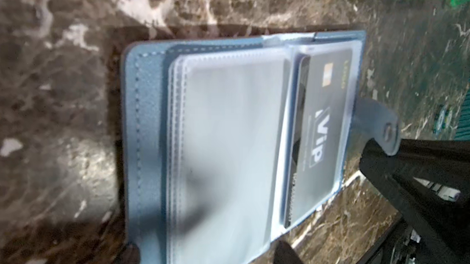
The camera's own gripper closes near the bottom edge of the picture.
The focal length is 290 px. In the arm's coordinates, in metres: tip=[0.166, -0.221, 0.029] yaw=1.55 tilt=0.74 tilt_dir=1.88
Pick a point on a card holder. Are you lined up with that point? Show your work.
Card holder: pixel (148, 135)
Where the gripper would land if lowered straight down: (184, 243)
Offset right in the picture: about -0.011 m
Offset up in the picture: about 0.040 m
Picture right, in the arm's axes = (cos(yaw), sin(yaw)) = (cos(1.55), sin(1.55)) = (0.021, 1.000)
Picture up, in the arm's axes = (-sin(yaw), cos(yaw)) = (-1.000, 0.021)
Move = offset right * picture right + offset up * picture up = -0.011 * (0.021, 1.000) + 0.040 * (-1.000, 0.021) = (-0.040, -0.010) m
Goal = tip + move = (0.166, -0.221) + (-0.040, -0.010) = (0.126, -0.231) m
Distance to move = sqrt((-0.040)^2 + (-0.010)^2) = 0.041 m
Lined up (within 0.02 m)? 0.041 >= 0.02, so no
